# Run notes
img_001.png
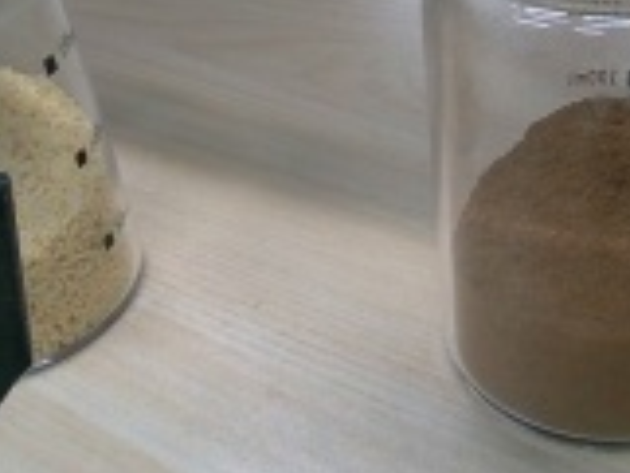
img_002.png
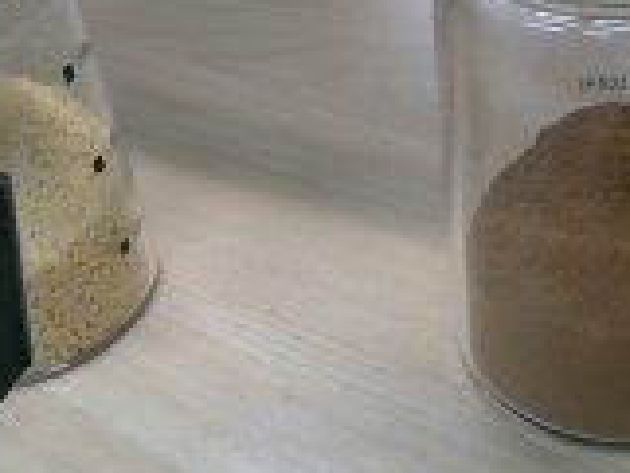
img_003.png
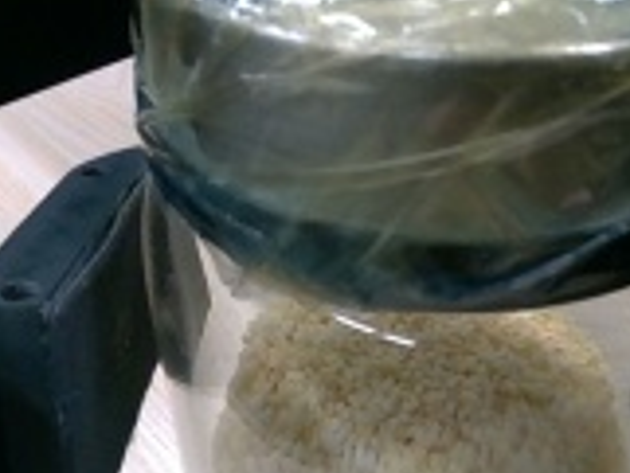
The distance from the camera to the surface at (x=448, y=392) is 5.8 cm.
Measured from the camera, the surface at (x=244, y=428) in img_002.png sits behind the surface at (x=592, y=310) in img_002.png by 3.6 cm.
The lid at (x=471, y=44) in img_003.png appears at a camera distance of 4.0 cm.
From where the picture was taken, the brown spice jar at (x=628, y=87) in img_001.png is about 10.9 cm away.
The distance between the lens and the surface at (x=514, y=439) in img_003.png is 6.2 cm.
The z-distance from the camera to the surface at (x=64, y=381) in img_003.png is 7.1 cm.
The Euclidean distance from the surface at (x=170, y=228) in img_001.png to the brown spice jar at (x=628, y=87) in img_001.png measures 13.9 cm.
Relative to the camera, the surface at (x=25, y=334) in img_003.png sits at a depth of 6.8 cm.
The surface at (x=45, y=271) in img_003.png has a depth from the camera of 7.2 cm.
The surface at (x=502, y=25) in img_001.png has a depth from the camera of 11.3 cm.
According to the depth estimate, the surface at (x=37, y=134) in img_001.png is 16.5 cm from the camera.
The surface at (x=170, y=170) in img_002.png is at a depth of 25.1 cm.
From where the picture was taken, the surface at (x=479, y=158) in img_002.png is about 13.4 cm away.
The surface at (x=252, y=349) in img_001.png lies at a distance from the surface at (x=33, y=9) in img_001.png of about 8.2 cm.
